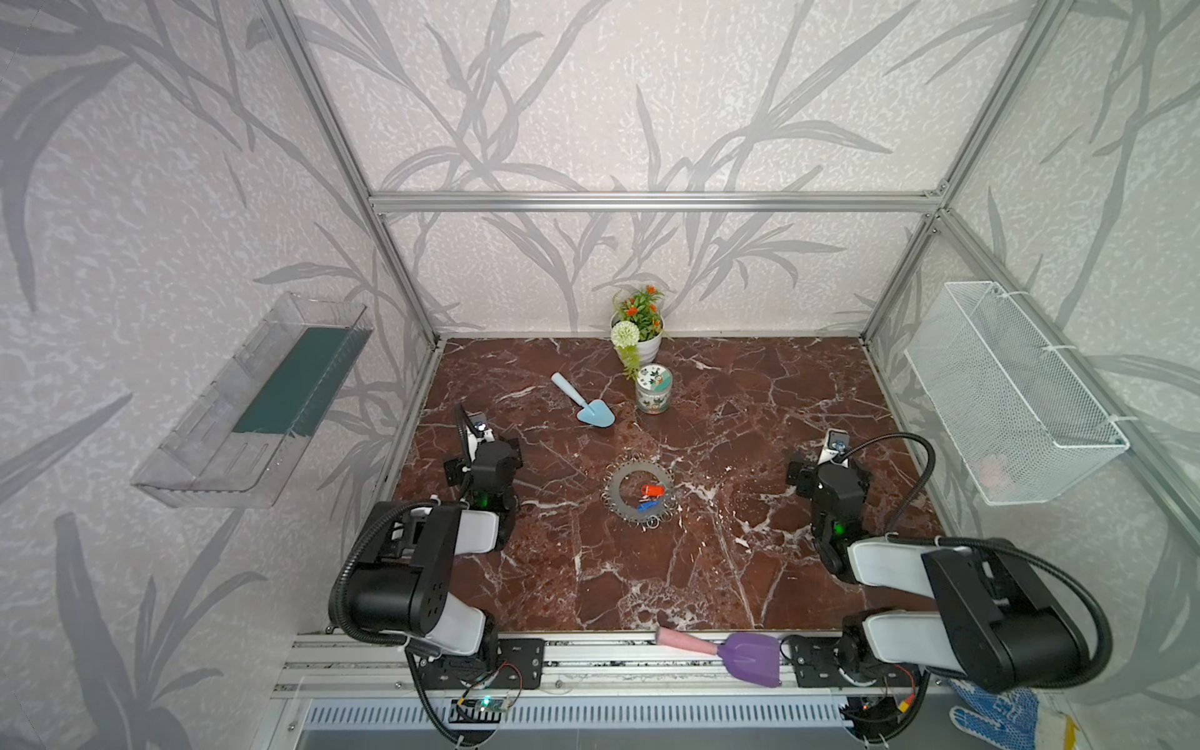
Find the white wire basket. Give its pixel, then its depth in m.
(1013, 435), 0.791 m
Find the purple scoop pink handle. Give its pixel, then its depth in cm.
(754, 656), 75.1 cm
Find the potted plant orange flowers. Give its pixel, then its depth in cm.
(637, 324), 106.0 cm
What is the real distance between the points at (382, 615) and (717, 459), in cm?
71.0
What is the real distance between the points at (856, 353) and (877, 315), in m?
0.111
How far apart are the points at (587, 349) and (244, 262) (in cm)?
71.1
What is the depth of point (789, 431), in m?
1.053
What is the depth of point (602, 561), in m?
0.864
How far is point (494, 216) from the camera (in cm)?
101.9
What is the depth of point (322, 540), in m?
0.851
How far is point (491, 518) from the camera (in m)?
0.671
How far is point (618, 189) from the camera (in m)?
0.973
